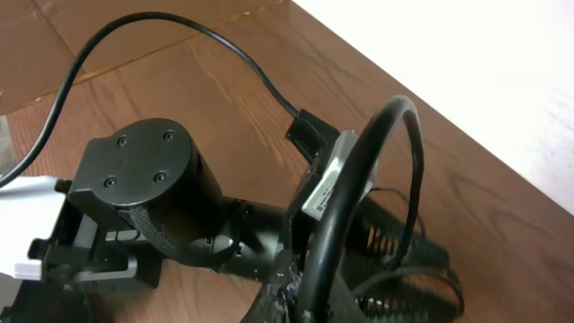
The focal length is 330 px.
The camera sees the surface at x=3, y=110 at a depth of 81 centimeters.
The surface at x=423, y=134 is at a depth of 67 centimeters.
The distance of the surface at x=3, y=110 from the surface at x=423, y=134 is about 97 centimeters.
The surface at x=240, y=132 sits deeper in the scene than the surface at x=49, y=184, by 47 centimeters.
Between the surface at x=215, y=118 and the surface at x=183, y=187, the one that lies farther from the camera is the surface at x=215, y=118.
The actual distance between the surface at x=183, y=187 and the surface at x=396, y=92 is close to 66 centimeters.
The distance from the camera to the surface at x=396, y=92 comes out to 75 centimeters.
